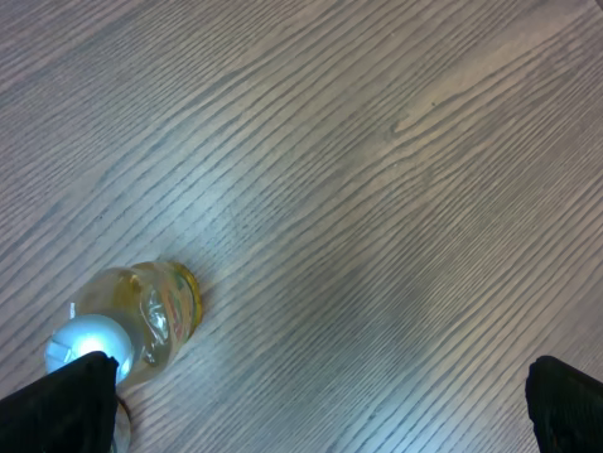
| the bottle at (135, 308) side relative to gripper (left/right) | left |
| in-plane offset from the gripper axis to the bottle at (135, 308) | 3.9 inches to the left / 2.1 inches down |
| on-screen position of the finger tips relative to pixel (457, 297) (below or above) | below |
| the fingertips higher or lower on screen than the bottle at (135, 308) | lower |
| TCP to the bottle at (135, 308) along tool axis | 3.8 inches |
